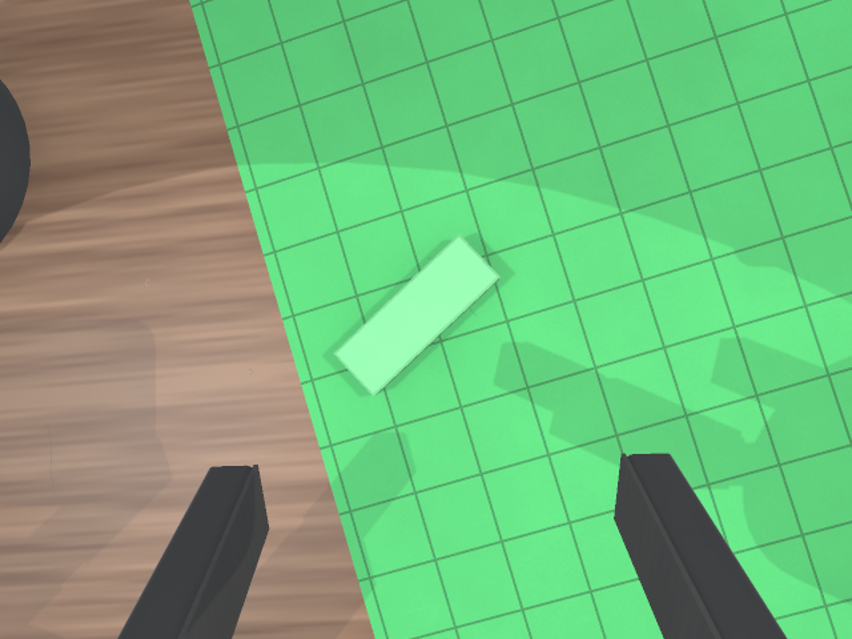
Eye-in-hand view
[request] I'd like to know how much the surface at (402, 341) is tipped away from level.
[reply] 0 deg
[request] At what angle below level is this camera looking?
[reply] 85 deg
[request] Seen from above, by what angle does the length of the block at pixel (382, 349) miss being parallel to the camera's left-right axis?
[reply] 43 deg
